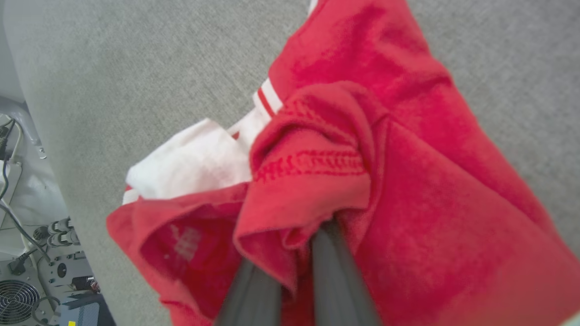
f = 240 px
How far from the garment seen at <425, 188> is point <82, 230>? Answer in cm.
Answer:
Roughly 20.0 cm
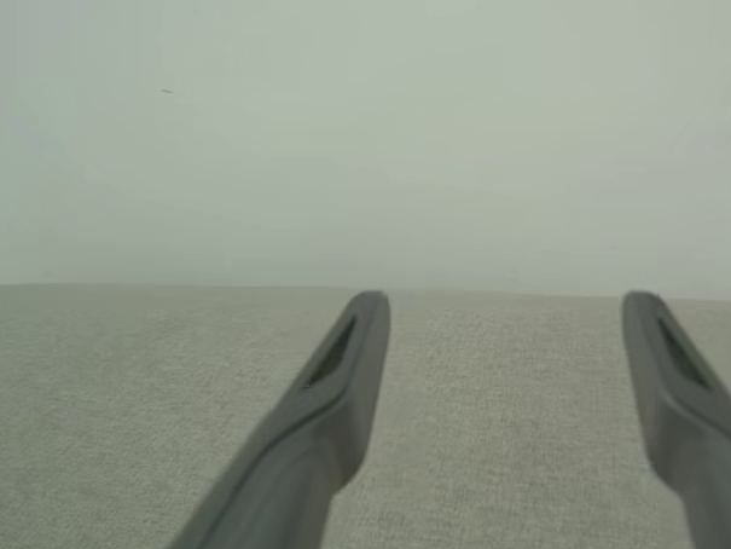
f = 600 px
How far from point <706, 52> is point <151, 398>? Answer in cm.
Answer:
Roughly 51.5 cm
